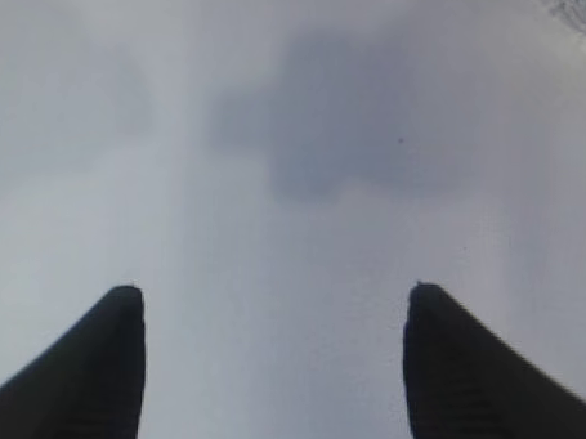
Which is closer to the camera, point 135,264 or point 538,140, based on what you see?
point 135,264

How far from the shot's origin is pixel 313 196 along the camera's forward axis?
9.53 inches

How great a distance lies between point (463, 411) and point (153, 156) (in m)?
0.162

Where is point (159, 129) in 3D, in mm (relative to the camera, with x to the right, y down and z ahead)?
(-49, -33, 229)

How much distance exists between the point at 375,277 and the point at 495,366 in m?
0.158

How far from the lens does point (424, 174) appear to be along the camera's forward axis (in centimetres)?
24.9

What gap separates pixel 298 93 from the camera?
0.236 m

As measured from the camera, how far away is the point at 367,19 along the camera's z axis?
0.238 metres

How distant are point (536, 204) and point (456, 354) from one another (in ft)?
0.590

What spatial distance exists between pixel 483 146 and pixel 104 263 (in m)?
0.152

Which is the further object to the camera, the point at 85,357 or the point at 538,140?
the point at 538,140

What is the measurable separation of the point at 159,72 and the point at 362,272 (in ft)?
0.355

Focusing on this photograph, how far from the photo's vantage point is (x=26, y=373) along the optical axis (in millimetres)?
87

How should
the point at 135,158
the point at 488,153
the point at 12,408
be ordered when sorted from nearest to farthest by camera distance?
the point at 12,408 → the point at 135,158 → the point at 488,153

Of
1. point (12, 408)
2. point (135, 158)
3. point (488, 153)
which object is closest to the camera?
point (12, 408)

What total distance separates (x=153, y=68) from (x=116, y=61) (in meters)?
0.013

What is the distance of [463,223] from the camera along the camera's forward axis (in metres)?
0.254

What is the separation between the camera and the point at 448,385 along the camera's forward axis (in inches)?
3.96

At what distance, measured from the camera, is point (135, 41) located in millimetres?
223

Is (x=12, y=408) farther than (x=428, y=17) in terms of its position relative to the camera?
No

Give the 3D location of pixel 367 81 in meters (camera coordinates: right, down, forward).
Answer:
(0.029, -0.053, 0.241)

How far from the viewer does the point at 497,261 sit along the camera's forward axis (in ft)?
0.847

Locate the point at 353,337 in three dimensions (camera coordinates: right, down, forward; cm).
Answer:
(2.3, 4.5, 25.1)
